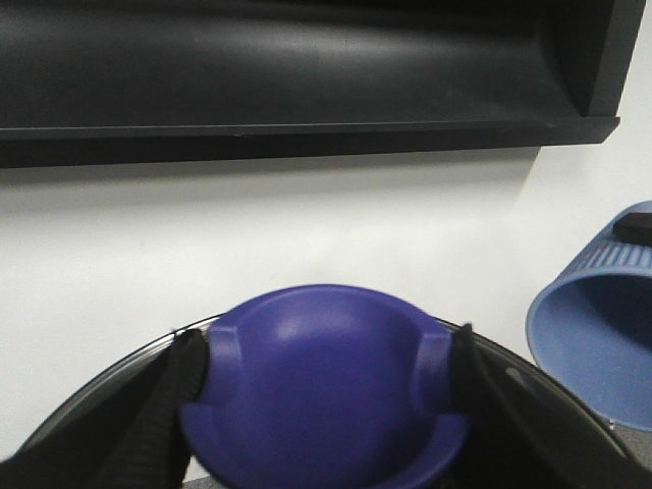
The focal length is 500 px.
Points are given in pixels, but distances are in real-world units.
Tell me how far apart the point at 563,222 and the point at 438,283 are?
15.6cm

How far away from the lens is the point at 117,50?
29.7 cm

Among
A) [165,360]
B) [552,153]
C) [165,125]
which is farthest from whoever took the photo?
[552,153]

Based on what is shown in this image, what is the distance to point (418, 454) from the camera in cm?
9.5

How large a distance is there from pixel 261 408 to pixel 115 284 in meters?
0.304

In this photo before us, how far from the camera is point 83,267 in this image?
36.3 cm

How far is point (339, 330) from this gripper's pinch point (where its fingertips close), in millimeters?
11

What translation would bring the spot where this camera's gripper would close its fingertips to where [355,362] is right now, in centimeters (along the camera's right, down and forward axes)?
(0.7, 0.0, 0.3)

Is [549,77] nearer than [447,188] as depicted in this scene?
Yes

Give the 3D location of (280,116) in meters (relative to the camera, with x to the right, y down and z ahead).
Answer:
(-0.030, -0.070, 0.326)

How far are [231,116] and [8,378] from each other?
0.838 feet

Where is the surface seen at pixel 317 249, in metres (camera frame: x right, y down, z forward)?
(-0.008, 0.021, 0.431)

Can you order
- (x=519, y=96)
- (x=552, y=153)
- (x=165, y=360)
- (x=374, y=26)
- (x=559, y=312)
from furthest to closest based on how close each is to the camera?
(x=552, y=153) > (x=519, y=96) > (x=374, y=26) > (x=559, y=312) > (x=165, y=360)

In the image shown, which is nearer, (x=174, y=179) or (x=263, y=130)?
(x=263, y=130)

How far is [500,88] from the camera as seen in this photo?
0.398 metres

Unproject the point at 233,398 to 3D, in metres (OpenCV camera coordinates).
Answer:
(-0.020, 0.037, 0.106)

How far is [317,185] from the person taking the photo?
1.355 feet

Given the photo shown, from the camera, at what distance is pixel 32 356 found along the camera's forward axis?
0.371 meters

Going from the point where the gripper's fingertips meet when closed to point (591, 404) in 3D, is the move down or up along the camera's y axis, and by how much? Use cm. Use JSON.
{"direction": "down", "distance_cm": 4.9}

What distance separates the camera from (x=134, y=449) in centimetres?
7.5

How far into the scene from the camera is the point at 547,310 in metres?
0.236

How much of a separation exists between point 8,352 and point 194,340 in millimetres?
336

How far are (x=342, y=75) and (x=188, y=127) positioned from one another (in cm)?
11.7

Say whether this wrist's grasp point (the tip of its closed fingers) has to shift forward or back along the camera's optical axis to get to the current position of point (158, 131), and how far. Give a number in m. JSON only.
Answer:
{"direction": "forward", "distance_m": 0.169}

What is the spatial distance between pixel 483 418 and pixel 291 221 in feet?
1.079

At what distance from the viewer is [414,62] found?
37.3cm
